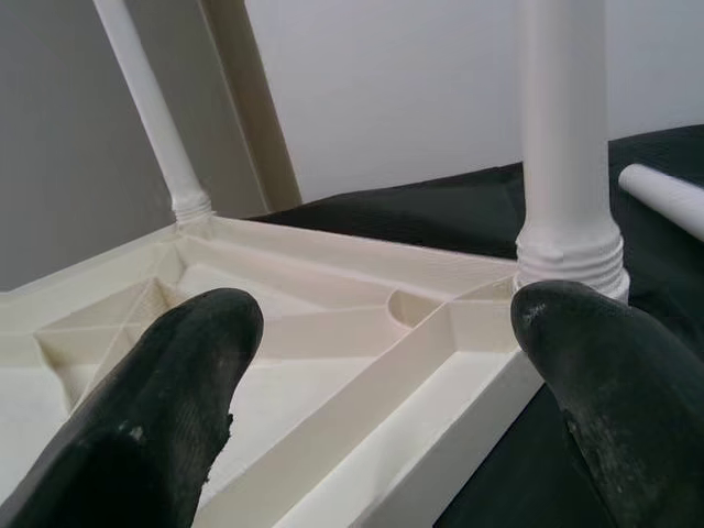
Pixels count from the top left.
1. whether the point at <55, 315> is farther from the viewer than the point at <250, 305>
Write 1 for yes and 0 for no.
1
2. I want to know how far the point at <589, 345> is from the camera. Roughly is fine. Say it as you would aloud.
seven centimetres
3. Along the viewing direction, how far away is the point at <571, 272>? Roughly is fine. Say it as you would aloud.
twenty centimetres
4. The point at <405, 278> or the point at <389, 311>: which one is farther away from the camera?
the point at <405, 278>
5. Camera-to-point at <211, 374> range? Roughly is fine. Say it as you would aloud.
eight centimetres
